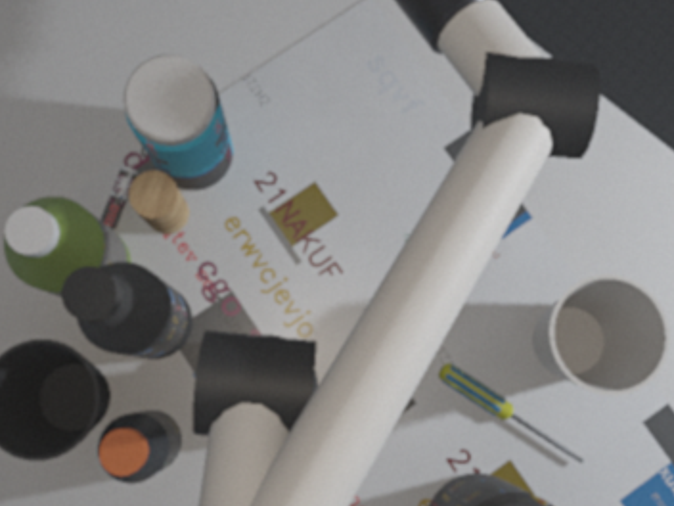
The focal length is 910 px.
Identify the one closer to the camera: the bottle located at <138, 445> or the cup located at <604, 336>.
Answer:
bottle
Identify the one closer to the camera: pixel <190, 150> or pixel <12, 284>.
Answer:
pixel <190, 150>
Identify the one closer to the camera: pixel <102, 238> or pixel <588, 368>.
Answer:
pixel <102, 238>
